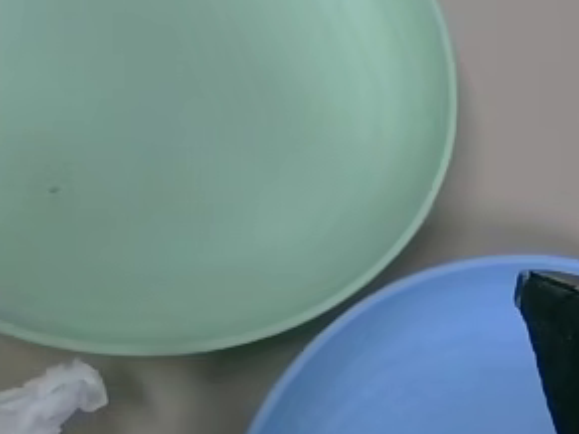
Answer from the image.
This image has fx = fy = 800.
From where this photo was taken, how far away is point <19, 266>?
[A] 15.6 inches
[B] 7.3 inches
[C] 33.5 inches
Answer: [B] 7.3 inches
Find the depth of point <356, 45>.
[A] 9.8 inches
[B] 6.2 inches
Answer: [A] 9.8 inches
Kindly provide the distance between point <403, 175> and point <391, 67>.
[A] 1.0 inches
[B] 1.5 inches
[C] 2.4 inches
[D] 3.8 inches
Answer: [B] 1.5 inches
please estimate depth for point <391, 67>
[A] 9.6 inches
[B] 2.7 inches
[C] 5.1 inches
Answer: [A] 9.6 inches
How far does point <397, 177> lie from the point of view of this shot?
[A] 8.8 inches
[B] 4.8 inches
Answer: [A] 8.8 inches
